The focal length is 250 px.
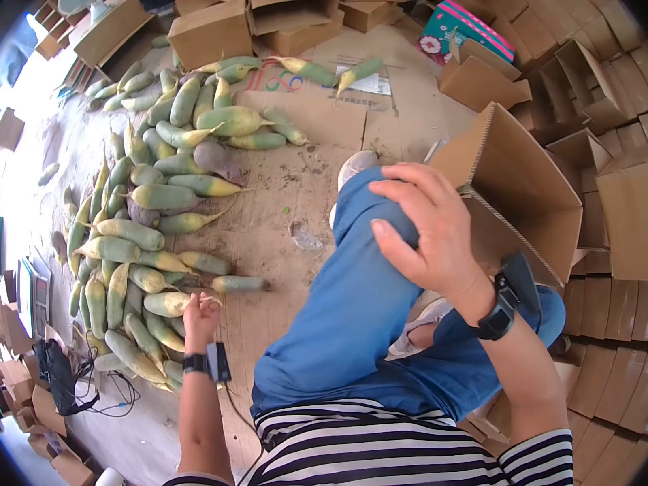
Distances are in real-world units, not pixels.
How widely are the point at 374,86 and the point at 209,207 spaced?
2.230 feet

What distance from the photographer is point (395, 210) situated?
0.705ft

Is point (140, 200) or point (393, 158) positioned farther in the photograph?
point (393, 158)

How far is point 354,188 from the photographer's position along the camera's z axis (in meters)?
0.298

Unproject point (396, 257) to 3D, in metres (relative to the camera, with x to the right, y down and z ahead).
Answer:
(0.062, 0.012, 0.208)

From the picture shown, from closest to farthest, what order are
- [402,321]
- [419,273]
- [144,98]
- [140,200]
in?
[419,273] → [402,321] → [140,200] → [144,98]

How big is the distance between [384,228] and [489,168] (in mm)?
468

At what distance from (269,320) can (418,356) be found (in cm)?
40.1

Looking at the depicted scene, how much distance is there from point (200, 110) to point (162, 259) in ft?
1.450

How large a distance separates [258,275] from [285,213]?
0.187 meters

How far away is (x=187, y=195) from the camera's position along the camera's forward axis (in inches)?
22.41

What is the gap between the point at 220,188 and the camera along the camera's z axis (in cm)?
62.9

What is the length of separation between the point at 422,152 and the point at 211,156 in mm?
634

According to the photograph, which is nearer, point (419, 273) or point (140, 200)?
point (419, 273)

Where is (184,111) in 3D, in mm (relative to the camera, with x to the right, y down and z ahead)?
(-404, -380, 563)

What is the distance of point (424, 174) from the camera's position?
212 mm

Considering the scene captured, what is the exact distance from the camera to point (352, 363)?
28.5 centimetres

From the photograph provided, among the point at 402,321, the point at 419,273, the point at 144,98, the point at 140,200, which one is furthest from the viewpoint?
the point at 144,98

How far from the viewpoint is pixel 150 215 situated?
54.2 centimetres

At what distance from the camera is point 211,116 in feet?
1.776

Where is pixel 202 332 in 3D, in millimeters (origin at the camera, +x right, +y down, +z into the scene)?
(-226, 166, 405)

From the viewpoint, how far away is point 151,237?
0.525 metres

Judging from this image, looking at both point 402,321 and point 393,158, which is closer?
point 402,321
